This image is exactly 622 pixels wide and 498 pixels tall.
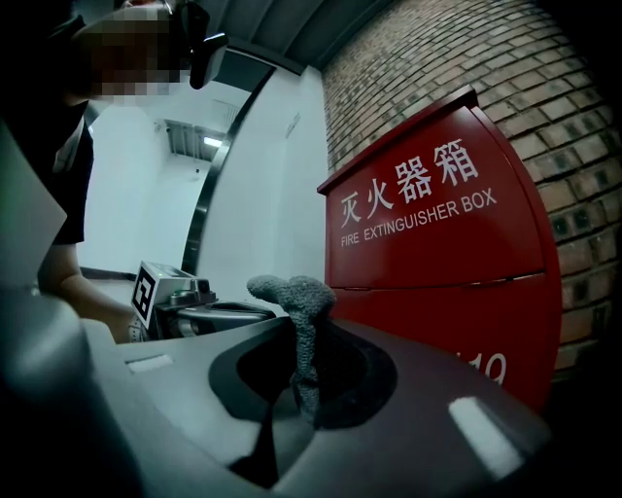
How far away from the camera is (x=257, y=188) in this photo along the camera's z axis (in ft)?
2.195

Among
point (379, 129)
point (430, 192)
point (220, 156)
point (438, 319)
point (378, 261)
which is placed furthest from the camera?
point (220, 156)

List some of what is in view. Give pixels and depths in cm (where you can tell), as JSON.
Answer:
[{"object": "cloth", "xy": [297, 291]}, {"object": "red fire extinguisher box", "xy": [438, 225], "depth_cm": 13.9}, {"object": "brick wall", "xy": [544, 58]}]

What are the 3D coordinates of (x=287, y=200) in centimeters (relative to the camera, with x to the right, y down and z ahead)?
(-10.4, -20.1, 65.9)

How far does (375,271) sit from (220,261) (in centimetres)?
57.2

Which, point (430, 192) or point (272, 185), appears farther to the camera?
point (272, 185)

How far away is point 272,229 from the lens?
0.669 meters

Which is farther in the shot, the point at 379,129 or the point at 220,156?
the point at 220,156

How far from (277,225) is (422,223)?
0.601 m

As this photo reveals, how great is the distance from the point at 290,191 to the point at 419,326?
670mm

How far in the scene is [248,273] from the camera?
584 mm

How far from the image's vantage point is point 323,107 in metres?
0.911

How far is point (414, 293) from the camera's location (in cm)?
15.2

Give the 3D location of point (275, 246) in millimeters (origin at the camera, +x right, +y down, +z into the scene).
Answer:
(-156, 9, 662)

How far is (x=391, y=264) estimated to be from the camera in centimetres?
18.6

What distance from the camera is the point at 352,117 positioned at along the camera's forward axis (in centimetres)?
60.4

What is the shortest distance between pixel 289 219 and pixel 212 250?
0.349m

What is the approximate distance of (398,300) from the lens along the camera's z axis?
0.167 meters
